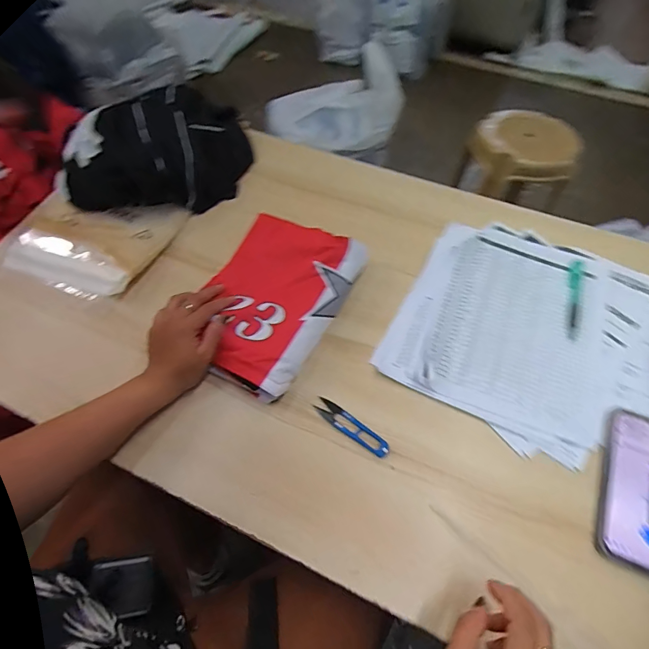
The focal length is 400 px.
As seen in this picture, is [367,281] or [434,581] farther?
[367,281]

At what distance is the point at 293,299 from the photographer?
0.522 metres

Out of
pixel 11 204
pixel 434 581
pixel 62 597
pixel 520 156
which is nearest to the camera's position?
pixel 62 597

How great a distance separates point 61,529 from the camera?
0.516 m

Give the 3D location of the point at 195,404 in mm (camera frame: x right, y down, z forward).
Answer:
(-162, 100, 506)

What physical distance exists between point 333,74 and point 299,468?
2.696 meters

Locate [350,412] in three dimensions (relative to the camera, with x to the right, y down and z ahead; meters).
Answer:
(0.032, 0.107, 0.491)

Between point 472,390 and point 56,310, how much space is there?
58.6cm

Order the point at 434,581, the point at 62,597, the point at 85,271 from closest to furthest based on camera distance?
the point at 62,597
the point at 434,581
the point at 85,271

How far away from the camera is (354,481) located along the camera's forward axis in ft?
1.476

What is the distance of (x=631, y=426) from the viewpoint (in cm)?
46.2

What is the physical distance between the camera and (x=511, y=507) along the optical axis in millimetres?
439

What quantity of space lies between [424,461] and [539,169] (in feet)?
3.747

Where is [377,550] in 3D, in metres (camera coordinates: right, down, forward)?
(0.055, 0.234, 0.420)

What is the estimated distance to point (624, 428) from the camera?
1.516 ft

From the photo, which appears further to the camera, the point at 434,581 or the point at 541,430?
the point at 541,430

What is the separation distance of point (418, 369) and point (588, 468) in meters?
0.211

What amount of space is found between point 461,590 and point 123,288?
561 mm

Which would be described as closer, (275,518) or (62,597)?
(62,597)

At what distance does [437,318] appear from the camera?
21.44 inches

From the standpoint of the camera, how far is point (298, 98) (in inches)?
64.01

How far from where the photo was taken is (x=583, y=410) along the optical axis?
1.556 ft

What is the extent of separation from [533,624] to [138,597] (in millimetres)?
334
